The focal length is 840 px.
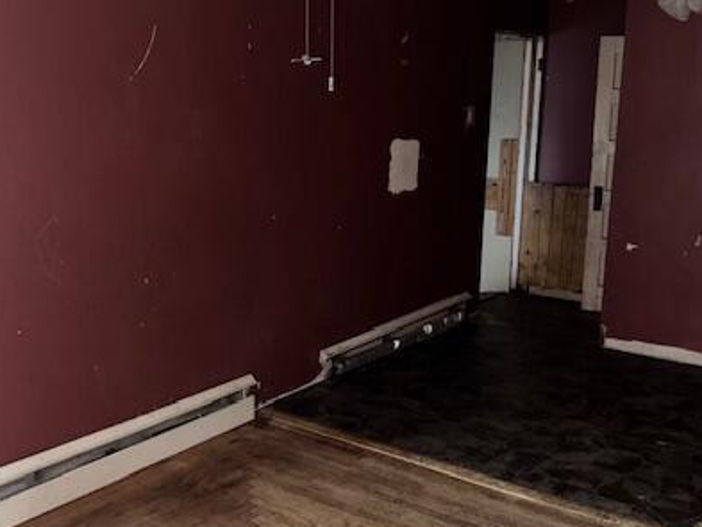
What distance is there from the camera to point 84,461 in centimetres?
331

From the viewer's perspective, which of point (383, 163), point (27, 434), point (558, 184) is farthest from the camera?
point (558, 184)

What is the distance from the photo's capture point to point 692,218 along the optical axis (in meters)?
5.04

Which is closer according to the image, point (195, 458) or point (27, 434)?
point (27, 434)

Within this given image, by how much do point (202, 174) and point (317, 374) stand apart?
1413 mm

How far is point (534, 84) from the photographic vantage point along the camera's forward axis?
6536 mm

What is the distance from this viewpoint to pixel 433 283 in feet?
18.4

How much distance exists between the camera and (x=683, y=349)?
17.0ft

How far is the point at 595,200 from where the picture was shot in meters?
6.13

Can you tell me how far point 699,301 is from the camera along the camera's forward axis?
508cm

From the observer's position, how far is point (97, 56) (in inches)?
124

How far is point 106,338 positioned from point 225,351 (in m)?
0.72

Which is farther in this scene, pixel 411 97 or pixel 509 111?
pixel 509 111

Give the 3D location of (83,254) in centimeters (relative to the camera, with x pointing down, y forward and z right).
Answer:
(-3, 322, -104)

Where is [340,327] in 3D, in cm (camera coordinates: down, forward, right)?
(36, 473, -6)

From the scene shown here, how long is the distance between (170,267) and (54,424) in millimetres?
811

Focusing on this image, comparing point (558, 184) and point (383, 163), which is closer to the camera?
point (383, 163)

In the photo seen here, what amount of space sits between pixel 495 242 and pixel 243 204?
3443mm

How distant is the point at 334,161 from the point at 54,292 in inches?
72.0

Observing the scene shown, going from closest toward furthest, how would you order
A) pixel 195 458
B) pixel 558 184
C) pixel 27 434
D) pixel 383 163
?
1. pixel 27 434
2. pixel 195 458
3. pixel 383 163
4. pixel 558 184

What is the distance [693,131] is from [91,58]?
351 cm

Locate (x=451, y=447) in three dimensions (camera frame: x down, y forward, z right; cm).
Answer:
(84, 381, 45)

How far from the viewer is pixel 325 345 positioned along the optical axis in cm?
462
